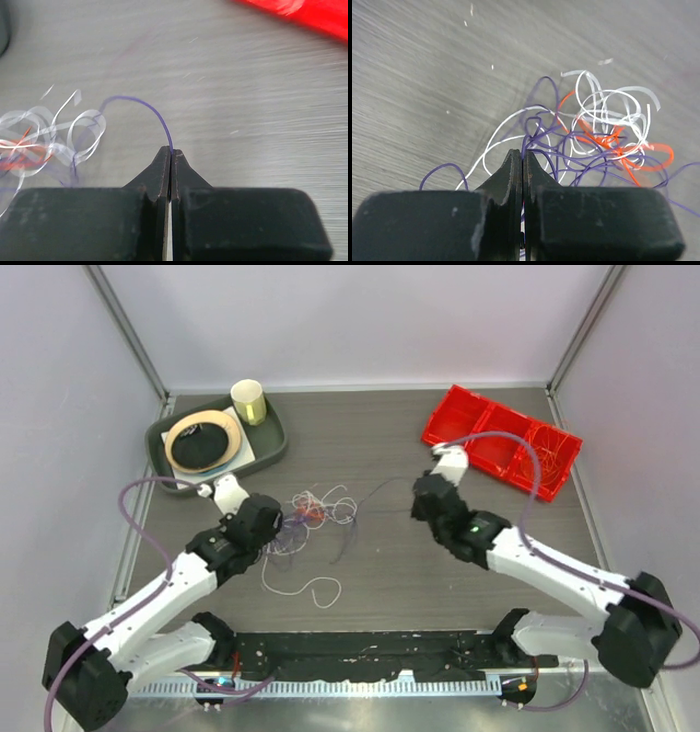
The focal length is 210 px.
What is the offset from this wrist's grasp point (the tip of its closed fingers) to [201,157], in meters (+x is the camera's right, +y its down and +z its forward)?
(0.039, 0.018, 0.140)

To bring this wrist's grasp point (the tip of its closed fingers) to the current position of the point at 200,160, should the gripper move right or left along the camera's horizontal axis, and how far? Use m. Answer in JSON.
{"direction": "right", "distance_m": 0.038}

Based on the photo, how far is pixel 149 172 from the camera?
3.90 inches

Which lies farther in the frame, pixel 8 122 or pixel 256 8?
pixel 8 122

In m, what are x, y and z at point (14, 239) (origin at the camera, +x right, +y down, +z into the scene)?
(-0.023, 0.016, 0.030)

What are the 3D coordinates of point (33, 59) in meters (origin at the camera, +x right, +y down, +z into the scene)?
(-0.249, -0.123, 0.371)

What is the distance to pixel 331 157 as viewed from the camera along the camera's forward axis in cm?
26.0

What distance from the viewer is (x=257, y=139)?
0.280m

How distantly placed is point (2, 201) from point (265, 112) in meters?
0.420

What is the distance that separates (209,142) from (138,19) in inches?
9.15

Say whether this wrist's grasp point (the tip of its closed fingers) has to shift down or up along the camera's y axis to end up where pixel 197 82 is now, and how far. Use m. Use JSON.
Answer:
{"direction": "up", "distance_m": 0.087}

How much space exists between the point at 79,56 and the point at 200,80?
20.9cm

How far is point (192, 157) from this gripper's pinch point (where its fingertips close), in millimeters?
146

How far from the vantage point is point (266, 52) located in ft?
0.976

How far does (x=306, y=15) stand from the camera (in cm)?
26.2

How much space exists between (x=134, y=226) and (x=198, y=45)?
0.318 meters

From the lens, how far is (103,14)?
0.360 meters

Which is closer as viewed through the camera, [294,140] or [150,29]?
[294,140]

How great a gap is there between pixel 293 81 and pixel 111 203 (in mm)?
312

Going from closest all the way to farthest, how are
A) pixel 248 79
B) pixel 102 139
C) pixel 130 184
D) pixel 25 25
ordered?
pixel 130 184 < pixel 248 79 < pixel 102 139 < pixel 25 25

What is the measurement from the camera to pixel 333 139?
263 millimetres

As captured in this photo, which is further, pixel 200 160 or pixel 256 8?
pixel 256 8

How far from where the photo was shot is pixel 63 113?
13.42 inches

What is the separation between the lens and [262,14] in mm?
308

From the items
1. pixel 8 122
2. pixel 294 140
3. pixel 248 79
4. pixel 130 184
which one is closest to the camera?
pixel 130 184

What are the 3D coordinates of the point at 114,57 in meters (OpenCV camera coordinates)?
(-0.096, -0.118, 0.341)

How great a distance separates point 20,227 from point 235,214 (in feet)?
0.105
